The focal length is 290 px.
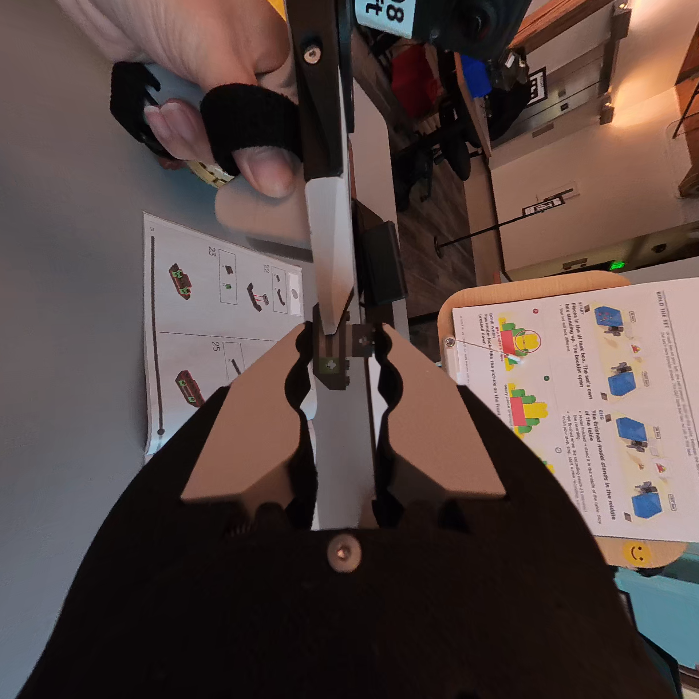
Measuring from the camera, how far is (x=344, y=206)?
4.60 inches

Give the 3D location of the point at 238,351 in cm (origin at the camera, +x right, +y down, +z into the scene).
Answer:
(-10.9, 0.2, 28.9)

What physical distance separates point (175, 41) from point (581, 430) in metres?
0.465

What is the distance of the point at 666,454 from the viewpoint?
0.322m

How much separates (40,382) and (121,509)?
7.43 inches

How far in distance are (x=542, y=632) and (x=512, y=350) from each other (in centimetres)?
38.7

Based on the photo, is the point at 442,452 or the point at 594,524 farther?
the point at 594,524

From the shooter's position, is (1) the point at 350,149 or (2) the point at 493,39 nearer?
(2) the point at 493,39

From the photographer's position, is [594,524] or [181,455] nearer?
[181,455]

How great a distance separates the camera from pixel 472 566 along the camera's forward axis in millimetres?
49

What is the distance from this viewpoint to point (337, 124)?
10.4 cm

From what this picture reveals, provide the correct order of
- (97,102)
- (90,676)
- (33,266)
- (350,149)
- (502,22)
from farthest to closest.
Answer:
(350,149), (97,102), (33,266), (502,22), (90,676)

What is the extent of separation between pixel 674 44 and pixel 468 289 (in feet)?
25.389

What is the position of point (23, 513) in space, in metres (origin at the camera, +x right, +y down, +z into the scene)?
(-0.188, 0.094, 0.169)

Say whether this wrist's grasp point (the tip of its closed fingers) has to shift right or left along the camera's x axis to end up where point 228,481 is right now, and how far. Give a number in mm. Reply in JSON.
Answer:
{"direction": "left", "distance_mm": 25}

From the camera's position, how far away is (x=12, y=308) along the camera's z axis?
0.580ft

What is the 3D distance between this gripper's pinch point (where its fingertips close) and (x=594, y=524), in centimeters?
39.5

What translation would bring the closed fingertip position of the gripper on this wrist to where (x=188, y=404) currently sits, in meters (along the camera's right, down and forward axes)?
(-0.129, 0.058, 0.085)

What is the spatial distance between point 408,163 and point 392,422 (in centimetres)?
252.9

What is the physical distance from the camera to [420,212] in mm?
2893

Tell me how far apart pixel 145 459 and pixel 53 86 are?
0.274 m

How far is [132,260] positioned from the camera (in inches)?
9.09

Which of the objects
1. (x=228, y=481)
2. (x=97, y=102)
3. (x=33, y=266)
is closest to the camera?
(x=228, y=481)

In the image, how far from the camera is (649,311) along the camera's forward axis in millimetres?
342

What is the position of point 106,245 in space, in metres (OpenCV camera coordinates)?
(-0.181, -0.077, 0.219)

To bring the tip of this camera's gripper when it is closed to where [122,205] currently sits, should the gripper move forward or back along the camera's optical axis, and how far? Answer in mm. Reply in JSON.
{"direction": "forward", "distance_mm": 77}

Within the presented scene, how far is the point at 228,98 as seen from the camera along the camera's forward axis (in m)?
0.105
